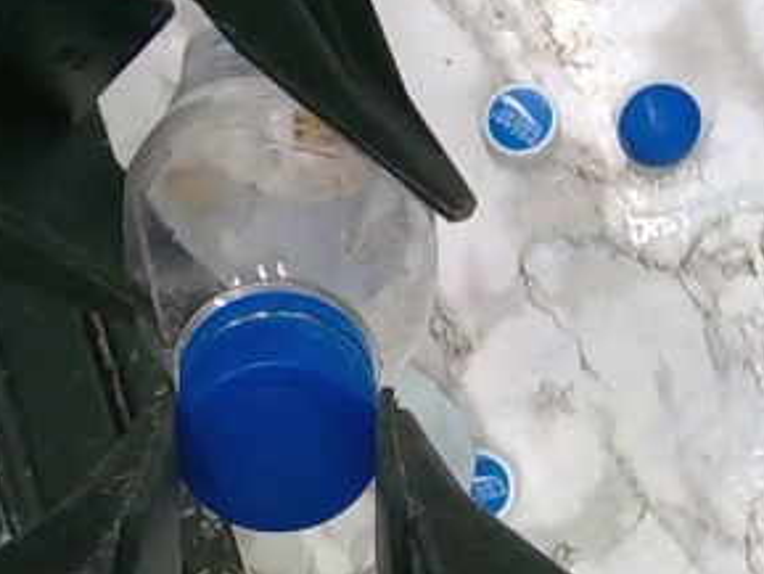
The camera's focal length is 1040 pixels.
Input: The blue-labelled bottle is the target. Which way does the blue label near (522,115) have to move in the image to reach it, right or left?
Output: Left.
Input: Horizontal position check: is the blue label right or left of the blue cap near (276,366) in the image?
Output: Right.
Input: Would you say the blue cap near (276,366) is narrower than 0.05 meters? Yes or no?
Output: Yes.
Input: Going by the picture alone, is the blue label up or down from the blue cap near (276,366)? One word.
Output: Up.
